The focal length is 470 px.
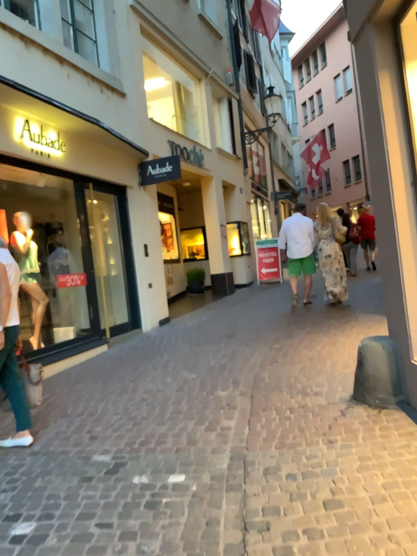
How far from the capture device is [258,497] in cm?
240

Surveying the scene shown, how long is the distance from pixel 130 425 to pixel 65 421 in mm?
594

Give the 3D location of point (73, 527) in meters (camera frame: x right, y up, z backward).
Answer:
(-0.65, -1.24, -2.26)

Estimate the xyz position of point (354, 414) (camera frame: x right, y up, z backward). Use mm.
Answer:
(1019, -994, -3248)

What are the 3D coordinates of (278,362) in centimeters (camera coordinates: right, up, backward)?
(73, -94, -483)

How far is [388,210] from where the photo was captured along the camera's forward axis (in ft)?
10.6

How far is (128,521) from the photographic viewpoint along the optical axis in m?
2.29

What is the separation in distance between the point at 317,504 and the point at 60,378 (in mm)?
3433

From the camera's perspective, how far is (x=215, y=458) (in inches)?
114

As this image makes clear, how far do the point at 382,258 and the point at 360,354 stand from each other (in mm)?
724

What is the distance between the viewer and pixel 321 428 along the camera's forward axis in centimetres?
312

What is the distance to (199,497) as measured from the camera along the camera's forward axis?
8.07 feet

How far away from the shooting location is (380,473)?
8.11ft

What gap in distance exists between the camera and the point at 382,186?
3205 millimetres

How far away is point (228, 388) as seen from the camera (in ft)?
13.8

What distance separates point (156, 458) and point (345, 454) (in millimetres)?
1155
